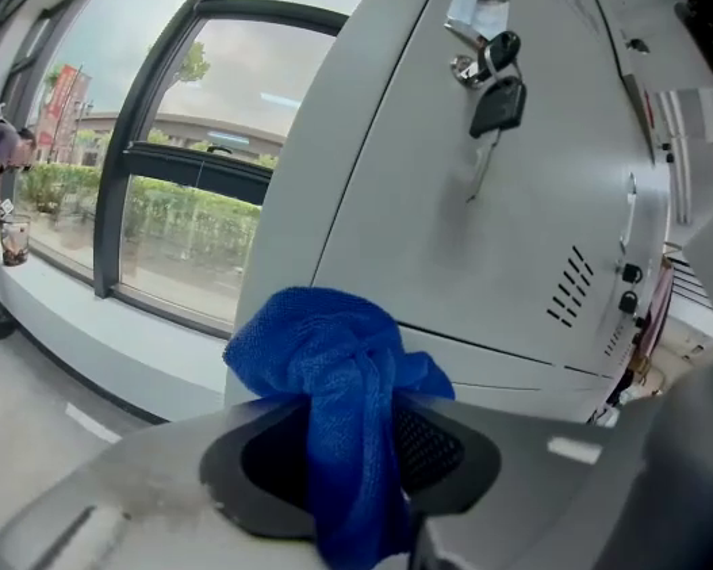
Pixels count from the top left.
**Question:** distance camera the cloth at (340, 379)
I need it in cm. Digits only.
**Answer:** 9.1

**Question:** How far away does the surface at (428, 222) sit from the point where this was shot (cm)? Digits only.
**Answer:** 8.2

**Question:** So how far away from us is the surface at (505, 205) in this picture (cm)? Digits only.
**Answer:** 8.7

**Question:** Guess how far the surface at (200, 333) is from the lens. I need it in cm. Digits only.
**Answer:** 76.4

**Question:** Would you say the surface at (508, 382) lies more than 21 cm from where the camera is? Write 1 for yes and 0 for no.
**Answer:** 0

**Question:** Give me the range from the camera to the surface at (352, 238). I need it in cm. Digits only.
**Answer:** 7.7

